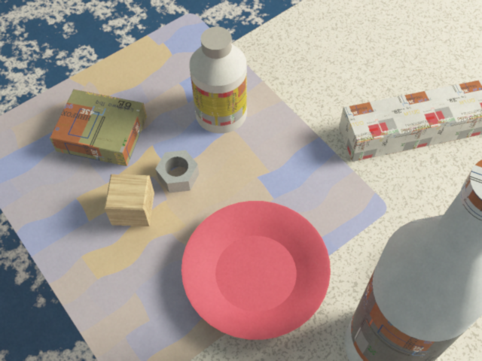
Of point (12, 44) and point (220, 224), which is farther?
point (12, 44)

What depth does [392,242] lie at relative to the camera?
1.342 feet

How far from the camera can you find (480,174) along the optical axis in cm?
31.0

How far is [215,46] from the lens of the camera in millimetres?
594

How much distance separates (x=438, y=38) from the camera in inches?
29.74

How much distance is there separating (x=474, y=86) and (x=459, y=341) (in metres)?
0.28

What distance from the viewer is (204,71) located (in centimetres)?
61.3

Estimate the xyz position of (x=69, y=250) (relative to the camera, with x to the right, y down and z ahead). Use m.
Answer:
(-0.172, 0.071, 0.619)

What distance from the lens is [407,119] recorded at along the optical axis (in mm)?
648

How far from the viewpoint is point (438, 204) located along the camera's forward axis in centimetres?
64.0

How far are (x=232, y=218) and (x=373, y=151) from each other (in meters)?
0.17

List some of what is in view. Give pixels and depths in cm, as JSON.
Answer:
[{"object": "bottle", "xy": [218, 82], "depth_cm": 61.5}, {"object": "nut", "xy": [175, 162], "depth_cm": 65.9}]

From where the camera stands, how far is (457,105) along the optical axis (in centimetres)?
65.6

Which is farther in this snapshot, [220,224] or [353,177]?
[353,177]

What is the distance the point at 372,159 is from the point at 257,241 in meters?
0.16

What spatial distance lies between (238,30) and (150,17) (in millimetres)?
283

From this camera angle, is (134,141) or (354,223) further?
(134,141)

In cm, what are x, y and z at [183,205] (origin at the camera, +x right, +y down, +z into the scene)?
(-6.0, 2.6, 64.3)
